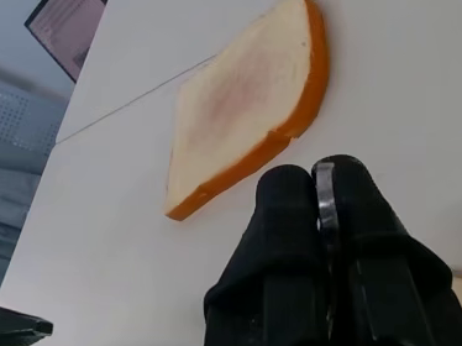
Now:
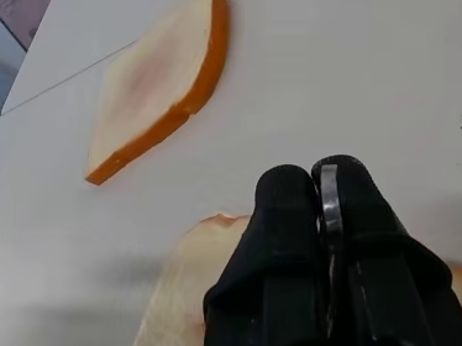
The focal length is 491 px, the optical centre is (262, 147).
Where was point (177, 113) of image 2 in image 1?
[276, 139]
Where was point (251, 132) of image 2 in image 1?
[380, 160]
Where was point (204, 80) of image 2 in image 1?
[308, 101]
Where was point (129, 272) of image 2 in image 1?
hidden
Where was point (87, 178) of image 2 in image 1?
[167, 214]
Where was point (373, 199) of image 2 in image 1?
on the gripper
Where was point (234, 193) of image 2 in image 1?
hidden
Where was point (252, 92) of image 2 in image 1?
[373, 111]
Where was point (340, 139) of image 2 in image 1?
out of view
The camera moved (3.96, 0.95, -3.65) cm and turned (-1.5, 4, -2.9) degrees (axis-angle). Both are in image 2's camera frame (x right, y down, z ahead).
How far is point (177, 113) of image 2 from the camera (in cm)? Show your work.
Match in image 1: (276, 139)
Lens distortion: small
With the camera's turn undone = (276, 139) rotated by (1.5, -4, 2.9) degrees = (242, 126)
Disparity in x = 242 - 177 = 65 px
Pixels from centre = 242 - 262 = -20 px
Depth = (focal length × move right - pixels from centre × move ahead) / disparity = (491 × 3.96 - (-20) × (-3.65)) / 65 = (1944.36 - 73) / 65 = 1871.36 / 65 = 28.8 cm
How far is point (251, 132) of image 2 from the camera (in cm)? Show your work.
Match in image 1: (380, 160)
Lens distortion: small
With the camera's turn undone = (380, 160) rotated by (1.5, -4, 2.9) degrees = (344, 152)
Disparity in x = 344 - 251 = 93 px
Pixels from centre = 344 - 262 = 82 px
Depth = (focal length × move right - pixels from centre × move ahead) / disparity = (491 × 3.96 - 82 × (-3.65)) / 93 = (1944.36 - (-299.3)) / 93 = 2243.66 / 93 = 24.1 cm
